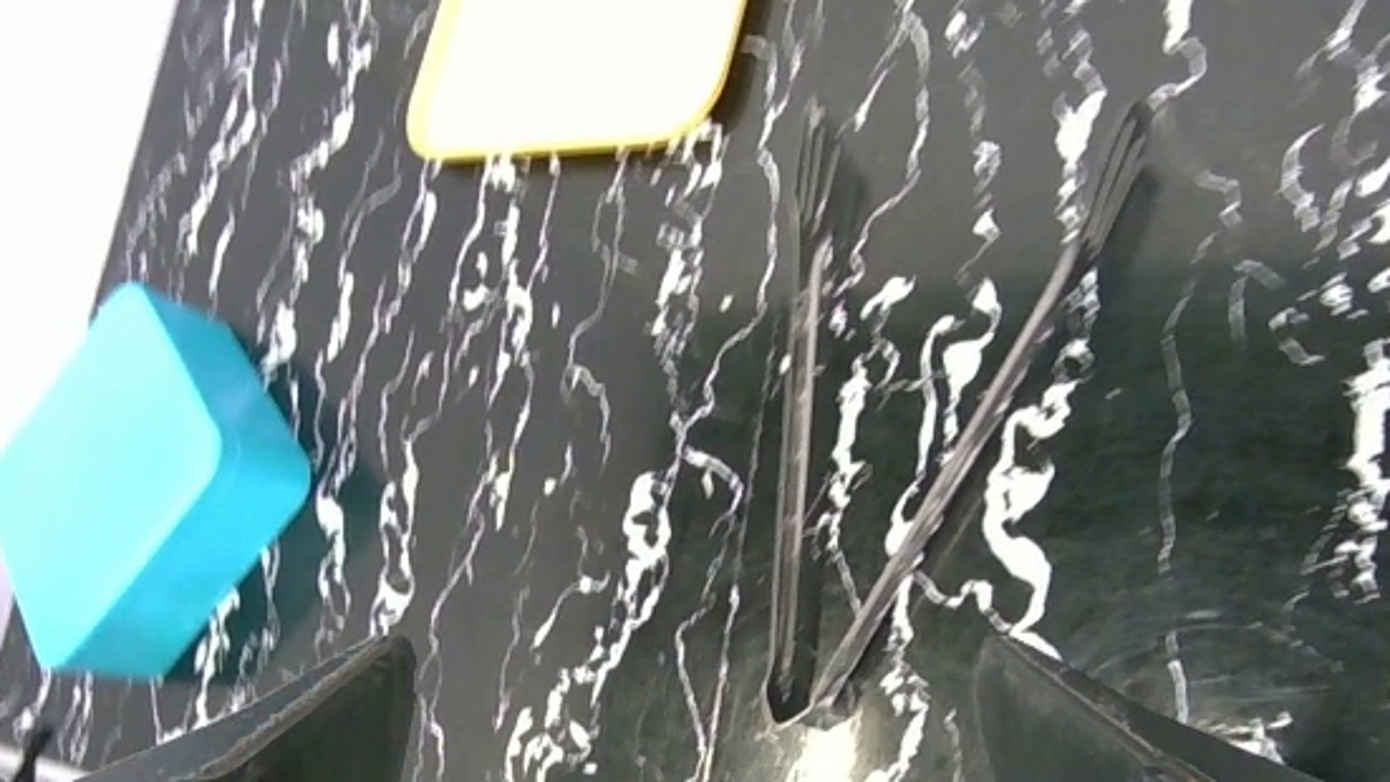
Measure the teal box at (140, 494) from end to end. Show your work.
Physical size: about 21.6 cm
Opposite edges: (35, 650), (240, 347)
Apparent size = sqrt((240 - 35)^2 + (650 - 347)^2) = 366 px
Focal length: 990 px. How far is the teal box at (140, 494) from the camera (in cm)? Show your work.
Distance from the camera = focal length * physical size / apparent size = 990 * 21.6 / 366 = 58.4 cm
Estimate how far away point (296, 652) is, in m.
0.560
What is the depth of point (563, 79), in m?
0.556
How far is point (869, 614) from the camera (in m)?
0.401
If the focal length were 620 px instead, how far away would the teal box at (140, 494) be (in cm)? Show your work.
Distance from the camera = focal length * physical size / apparent size = 620 * 21.6 / 366 = 36.6 cm
